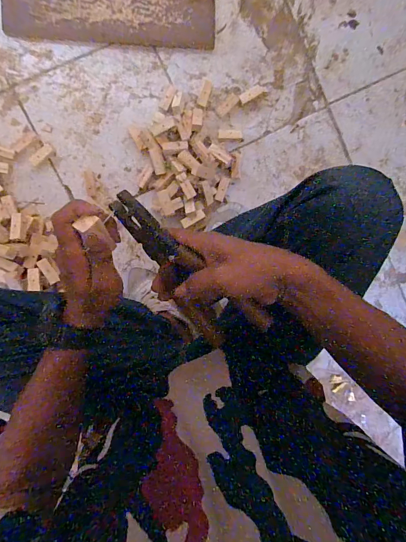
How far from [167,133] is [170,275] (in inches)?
16.63

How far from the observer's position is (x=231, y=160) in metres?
0.664

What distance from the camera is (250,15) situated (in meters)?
0.658

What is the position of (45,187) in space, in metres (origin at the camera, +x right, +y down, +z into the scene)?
(-0.327, -0.176, 0.664)

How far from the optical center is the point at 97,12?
62.3 centimetres

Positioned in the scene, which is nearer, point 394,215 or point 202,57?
point 394,215

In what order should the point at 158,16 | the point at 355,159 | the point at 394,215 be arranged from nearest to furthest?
1. the point at 394,215
2. the point at 158,16
3. the point at 355,159

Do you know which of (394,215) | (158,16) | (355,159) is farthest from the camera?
(355,159)

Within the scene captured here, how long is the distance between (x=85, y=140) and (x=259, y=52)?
0.418m

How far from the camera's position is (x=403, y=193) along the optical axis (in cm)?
72.0

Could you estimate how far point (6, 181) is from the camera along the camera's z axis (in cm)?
64.7

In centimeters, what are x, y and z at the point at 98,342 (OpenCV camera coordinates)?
(-11.0, 7.5, 33.8)

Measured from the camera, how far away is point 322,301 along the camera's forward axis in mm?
356

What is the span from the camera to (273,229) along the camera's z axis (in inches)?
15.53

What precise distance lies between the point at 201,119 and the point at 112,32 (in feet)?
0.798

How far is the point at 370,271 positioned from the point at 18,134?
69.6 centimetres

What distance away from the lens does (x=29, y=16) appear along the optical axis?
0.617 m

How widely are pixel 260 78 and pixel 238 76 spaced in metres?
0.049

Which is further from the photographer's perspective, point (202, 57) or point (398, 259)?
point (398, 259)

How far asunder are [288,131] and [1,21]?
61.4 cm

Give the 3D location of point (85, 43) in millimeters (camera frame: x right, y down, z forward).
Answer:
(-237, -460, 635)

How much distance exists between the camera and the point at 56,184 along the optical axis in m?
0.668
